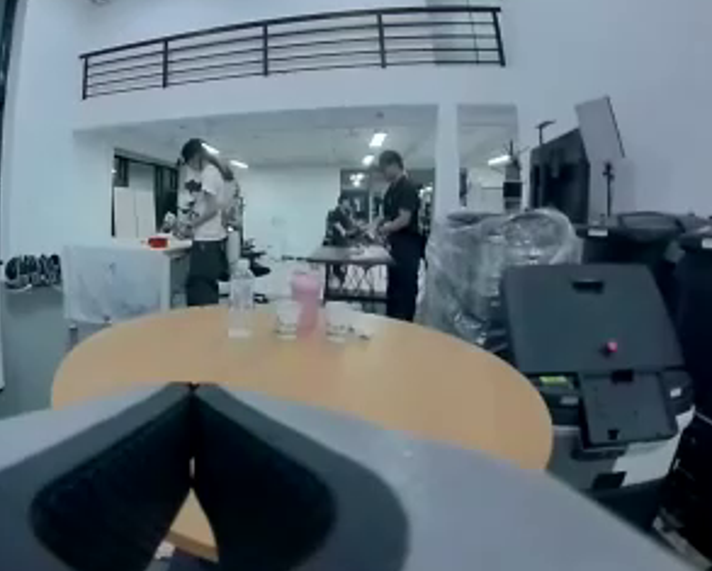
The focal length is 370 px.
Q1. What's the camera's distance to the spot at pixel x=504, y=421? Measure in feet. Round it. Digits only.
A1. 2

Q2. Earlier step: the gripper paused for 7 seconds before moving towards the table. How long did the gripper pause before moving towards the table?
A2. It paused for 7 seconds.

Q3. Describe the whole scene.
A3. A round wooden table with a clear bottle, a pink container and some clear cups stands in front of the gripper. Behind it, people are standing at tables in a white room with a black railing above. On the right are a dark printer-like machine and something bulky wrapped in clear plastic.

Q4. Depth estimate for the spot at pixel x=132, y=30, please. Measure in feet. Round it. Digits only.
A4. 12

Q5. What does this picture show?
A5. It shows a gripper's view over a round table with drink containers, with people working at tables further back in a large indoor room.

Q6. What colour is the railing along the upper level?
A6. The railing is black.

